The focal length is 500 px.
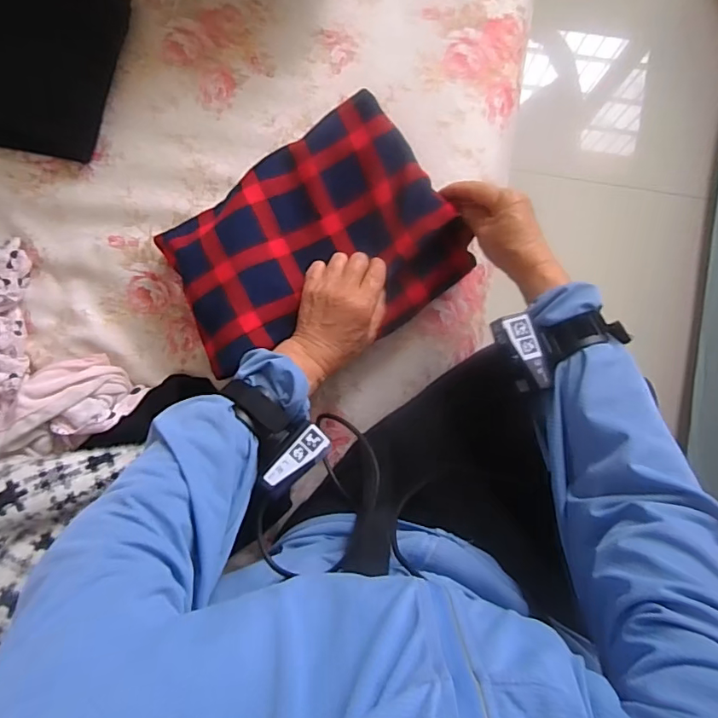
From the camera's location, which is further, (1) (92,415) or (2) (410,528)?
(1) (92,415)

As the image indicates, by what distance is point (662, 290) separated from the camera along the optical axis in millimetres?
1091

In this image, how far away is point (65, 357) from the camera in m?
0.572

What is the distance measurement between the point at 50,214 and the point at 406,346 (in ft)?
1.464

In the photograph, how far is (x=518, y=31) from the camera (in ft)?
2.011

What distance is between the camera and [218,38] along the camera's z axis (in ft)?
1.977

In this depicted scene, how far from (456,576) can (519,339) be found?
8.19 inches

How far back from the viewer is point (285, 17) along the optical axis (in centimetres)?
59.9

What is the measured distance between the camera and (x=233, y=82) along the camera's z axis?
1.954ft

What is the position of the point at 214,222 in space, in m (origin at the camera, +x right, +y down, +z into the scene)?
(-0.149, -0.140, 0.518)

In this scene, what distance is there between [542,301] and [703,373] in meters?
0.712

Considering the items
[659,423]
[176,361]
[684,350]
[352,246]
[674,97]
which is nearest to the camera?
[659,423]

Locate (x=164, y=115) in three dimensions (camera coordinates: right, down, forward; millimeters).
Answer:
(-230, -288, 593)

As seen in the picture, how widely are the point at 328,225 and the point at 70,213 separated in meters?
0.319

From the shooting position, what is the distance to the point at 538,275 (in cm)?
45.5

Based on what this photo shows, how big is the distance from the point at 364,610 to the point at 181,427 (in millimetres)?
203

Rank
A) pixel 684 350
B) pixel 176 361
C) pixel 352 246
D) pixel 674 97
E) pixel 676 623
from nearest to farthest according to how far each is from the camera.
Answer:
pixel 676 623 < pixel 352 246 < pixel 176 361 < pixel 684 350 < pixel 674 97

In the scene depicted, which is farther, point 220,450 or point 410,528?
point 410,528

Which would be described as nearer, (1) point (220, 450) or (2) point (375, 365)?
(1) point (220, 450)

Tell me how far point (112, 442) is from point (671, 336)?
1.058 m

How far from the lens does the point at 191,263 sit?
1.685 feet

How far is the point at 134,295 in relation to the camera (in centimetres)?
58.4

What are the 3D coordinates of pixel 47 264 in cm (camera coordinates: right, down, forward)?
(-36.3, -11.0, 58.4)
